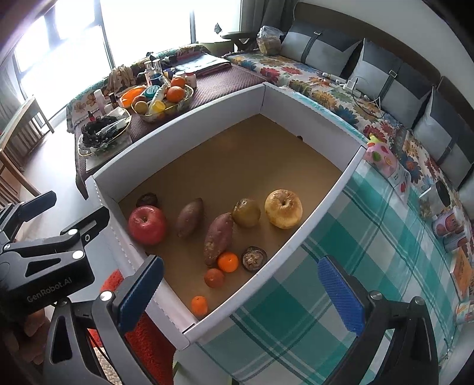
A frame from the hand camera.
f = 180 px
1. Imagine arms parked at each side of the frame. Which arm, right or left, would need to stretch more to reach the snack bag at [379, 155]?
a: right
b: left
b
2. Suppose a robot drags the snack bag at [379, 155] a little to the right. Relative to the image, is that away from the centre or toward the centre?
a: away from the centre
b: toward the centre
a
